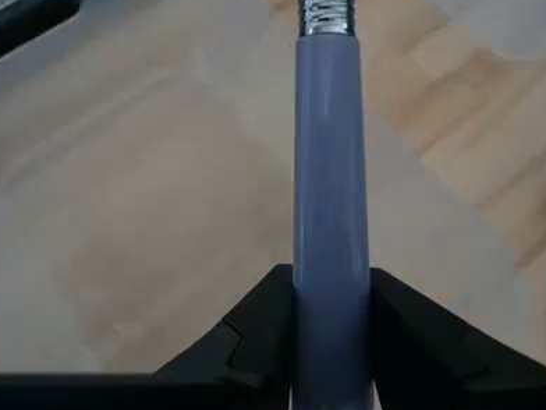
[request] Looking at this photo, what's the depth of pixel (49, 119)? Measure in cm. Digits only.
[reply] 22.7
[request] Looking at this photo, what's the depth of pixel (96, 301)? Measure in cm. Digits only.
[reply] 19.7
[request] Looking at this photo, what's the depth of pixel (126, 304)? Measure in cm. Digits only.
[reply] 19.6
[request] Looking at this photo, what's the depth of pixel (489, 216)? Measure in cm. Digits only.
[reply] 20.9
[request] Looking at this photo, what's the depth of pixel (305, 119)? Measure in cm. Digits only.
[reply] 9.2
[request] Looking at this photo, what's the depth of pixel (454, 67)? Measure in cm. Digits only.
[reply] 23.7
